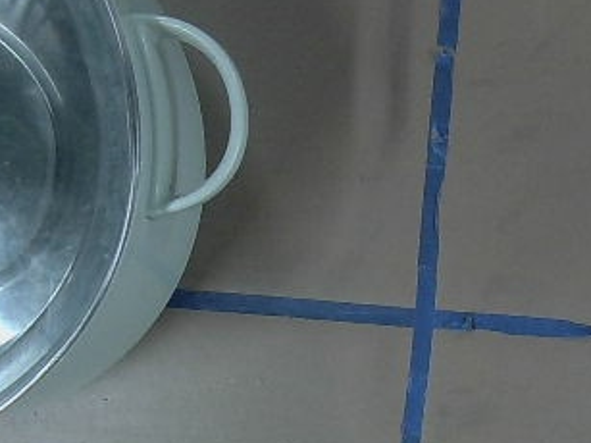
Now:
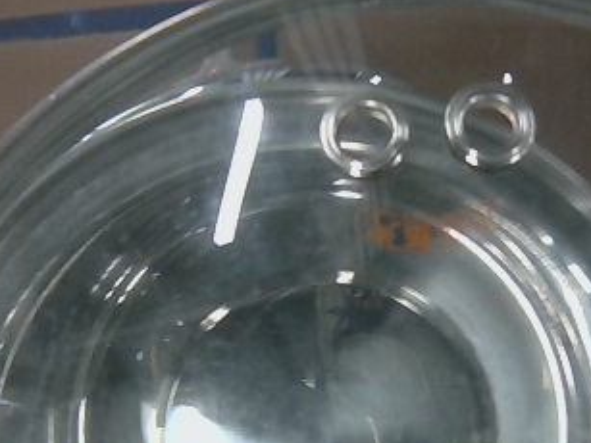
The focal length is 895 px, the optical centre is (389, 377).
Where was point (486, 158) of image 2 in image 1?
out of view
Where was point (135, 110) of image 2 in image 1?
out of view
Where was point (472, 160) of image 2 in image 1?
out of view
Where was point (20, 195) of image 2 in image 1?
out of view
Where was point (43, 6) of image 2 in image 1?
out of view
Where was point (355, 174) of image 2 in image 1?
out of view
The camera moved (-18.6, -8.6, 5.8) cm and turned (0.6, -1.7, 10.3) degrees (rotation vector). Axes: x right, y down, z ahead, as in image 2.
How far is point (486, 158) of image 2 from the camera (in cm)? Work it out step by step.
Match in image 1: out of view, so can't triangulate
Depth by eye ≈ 23.1 cm
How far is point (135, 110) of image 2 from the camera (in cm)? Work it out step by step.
Match in image 1: out of view, so can't triangulate
Depth by eye ≈ 18.8 cm
